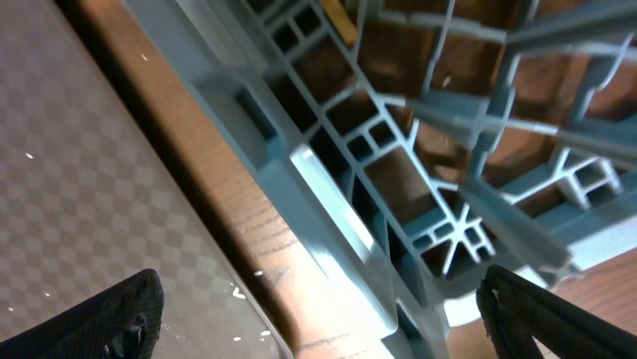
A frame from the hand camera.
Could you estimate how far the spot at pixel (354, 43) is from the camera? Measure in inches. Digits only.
6.0
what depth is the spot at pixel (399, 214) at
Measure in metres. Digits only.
0.189
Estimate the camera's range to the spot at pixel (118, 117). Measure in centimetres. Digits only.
19.4
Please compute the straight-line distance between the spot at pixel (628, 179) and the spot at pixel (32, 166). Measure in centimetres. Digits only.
34.5
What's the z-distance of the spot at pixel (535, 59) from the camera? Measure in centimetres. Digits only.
16.1
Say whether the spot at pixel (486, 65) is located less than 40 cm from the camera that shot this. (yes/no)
Yes.
